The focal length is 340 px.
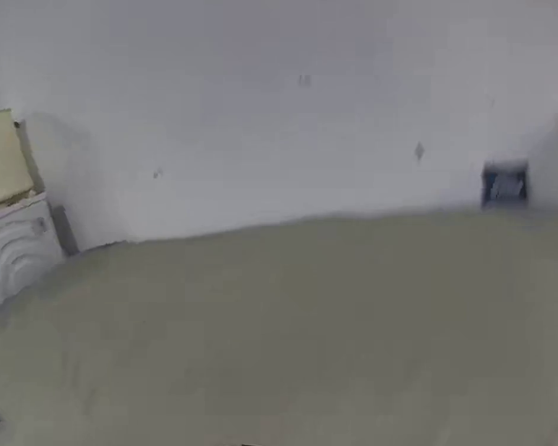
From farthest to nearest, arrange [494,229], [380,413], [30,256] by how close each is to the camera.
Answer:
[30,256], [494,229], [380,413]

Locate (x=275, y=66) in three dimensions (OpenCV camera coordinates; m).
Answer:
(0.000, -0.544, 1.102)

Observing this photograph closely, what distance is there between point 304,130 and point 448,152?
49.3 cm

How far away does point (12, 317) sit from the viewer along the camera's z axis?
0.77 meters

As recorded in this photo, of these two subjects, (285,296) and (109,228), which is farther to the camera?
(109,228)

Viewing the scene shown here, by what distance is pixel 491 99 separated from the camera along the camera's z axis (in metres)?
0.96

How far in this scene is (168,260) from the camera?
1022 millimetres

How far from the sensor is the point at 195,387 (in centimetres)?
41.4

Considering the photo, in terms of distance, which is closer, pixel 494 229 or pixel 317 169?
pixel 494 229

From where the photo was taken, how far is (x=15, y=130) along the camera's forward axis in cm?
130.0

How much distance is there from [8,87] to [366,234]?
6.173 feet

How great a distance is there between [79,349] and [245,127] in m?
0.91

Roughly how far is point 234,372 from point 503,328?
42.1 centimetres

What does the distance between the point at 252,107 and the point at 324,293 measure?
774mm

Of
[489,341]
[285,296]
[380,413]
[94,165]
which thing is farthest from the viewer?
[94,165]

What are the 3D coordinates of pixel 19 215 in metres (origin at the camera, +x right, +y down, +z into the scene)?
(-1.108, -0.094, 1.174)

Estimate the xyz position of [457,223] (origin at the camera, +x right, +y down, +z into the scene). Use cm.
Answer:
(54.6, -2.2, 95.6)

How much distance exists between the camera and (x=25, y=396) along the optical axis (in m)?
0.41

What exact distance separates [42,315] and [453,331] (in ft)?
3.21

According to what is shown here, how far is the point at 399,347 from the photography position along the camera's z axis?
440 millimetres

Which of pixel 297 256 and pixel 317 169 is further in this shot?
pixel 317 169

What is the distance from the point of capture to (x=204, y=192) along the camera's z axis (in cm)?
128.5

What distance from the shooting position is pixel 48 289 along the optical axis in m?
0.97
